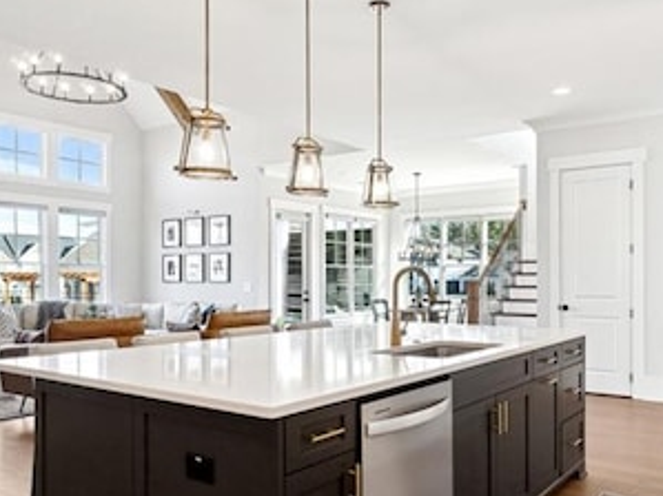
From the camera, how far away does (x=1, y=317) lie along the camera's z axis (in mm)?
7685

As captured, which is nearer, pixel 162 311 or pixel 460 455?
pixel 460 455

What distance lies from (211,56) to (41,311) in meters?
5.33

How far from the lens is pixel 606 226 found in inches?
236

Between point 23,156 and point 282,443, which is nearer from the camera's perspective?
point 282,443

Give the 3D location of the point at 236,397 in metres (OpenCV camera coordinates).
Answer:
(-0.24, 0.40, 1.62)

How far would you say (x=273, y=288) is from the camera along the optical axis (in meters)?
9.29

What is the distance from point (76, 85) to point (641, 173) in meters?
6.22

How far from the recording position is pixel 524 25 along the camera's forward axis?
156 inches

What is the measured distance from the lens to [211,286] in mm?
9676

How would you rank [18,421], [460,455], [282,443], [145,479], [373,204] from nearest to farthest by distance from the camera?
[282,443], [145,479], [460,455], [373,204], [18,421]

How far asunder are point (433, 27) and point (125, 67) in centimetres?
241

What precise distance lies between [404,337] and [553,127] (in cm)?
411

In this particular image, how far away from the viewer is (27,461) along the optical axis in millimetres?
4119

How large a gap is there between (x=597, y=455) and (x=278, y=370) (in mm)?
2855

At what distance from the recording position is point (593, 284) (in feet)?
19.8

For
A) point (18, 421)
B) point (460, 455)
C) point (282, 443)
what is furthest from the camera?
point (18, 421)

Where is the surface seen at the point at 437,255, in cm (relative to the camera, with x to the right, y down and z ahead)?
(220, 20, 1257)

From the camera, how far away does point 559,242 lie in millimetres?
6243

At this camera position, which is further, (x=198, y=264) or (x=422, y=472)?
(x=198, y=264)

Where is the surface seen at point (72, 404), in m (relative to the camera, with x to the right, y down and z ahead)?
(-0.86, 0.53, 2.11)

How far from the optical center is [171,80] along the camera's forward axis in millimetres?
5287

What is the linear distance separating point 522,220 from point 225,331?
20.5 ft
